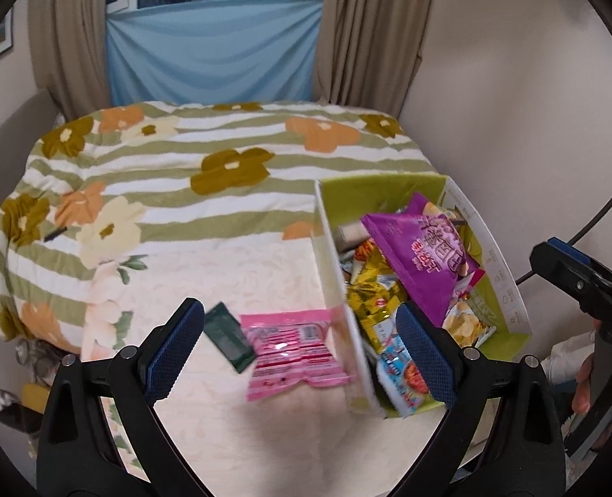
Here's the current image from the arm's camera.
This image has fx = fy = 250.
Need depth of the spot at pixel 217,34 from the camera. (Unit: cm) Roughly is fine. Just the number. 87
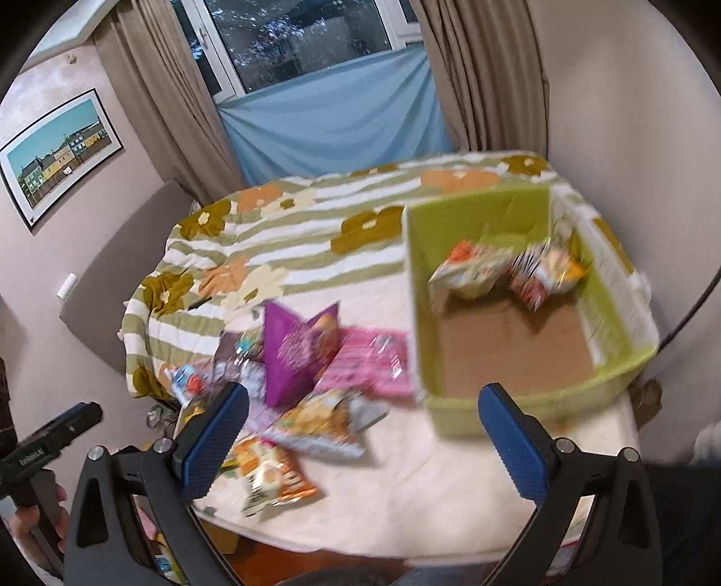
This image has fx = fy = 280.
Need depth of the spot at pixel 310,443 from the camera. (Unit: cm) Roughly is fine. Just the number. 27
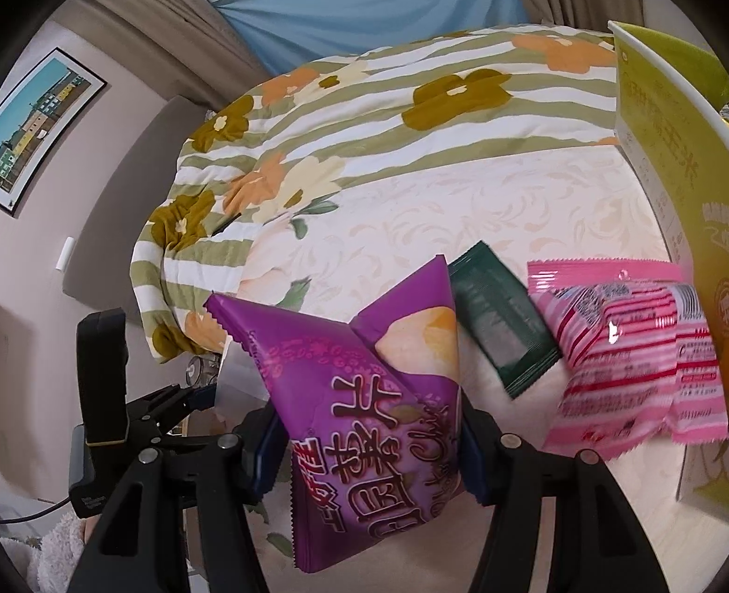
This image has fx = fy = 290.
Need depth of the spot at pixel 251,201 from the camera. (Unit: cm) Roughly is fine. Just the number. 75
